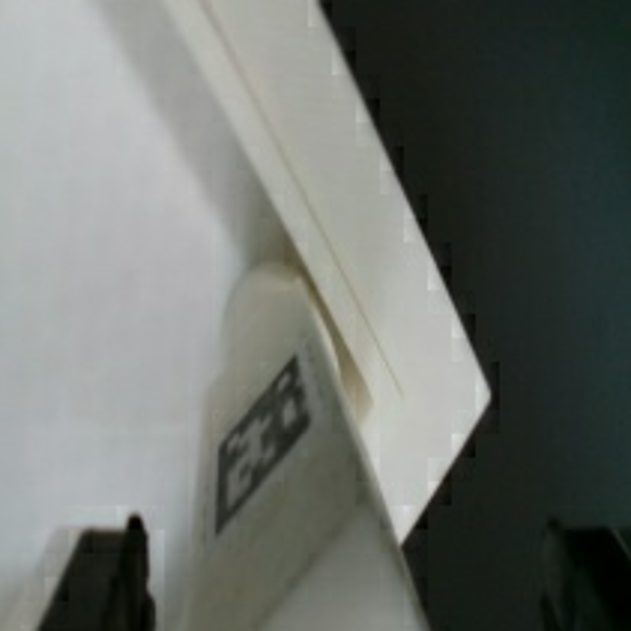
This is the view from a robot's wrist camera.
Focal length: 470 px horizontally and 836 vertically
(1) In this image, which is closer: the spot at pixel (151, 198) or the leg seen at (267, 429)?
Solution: the leg seen at (267, 429)
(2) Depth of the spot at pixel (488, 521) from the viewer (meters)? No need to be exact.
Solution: approximately 0.18 m
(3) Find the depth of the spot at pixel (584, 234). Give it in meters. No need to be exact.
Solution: approximately 0.17 m
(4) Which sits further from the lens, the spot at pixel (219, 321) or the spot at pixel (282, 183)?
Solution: the spot at pixel (219, 321)
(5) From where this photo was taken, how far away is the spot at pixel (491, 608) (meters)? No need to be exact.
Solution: approximately 0.19 m
